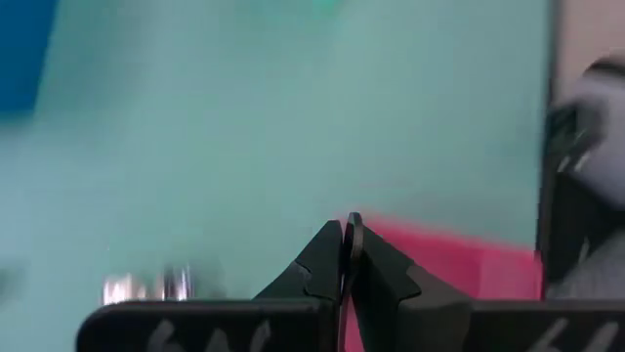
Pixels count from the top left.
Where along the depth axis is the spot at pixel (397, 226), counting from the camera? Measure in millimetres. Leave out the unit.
329
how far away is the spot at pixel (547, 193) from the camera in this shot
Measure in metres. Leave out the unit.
0.349
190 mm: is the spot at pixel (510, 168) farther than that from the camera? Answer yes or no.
Yes
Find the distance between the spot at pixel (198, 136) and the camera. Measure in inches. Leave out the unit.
12.4
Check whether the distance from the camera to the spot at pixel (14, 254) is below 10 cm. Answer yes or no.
No
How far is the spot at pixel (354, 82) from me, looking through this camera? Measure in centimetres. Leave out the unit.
34.3
